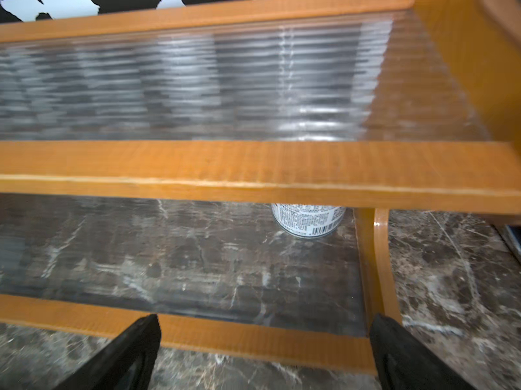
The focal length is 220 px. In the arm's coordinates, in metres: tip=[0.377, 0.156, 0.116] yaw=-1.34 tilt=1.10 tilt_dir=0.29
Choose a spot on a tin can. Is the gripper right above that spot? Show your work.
Tin can: pixel (307, 221)
Where the gripper would land: (276, 344)
Gap right in the image ≈ 0.030 m
Gap up in the image ≈ 0.079 m
Image right, in the arm's axes = (cos(yaw), sin(yaw)) = (cos(-1.34), sin(-1.34)) = (0.229, -0.973)
Image up, in the arm's axes = (-sin(yaw), cos(yaw)) = (0.973, 0.229)
Move = gap right × image right + gap up × image up = 0.030 × (0.229, -0.973) + 0.079 × (0.973, 0.229) = (0.084, -0.011) m
Target = tip + move = (0.377, 0.156) + (0.084, -0.011) = (0.461, 0.145) m
Length of the move = √(0.084² + (-0.011)²) = 0.085 m
Lined up (within 0.02 m)? 0.085 ≥ 0.02, so no
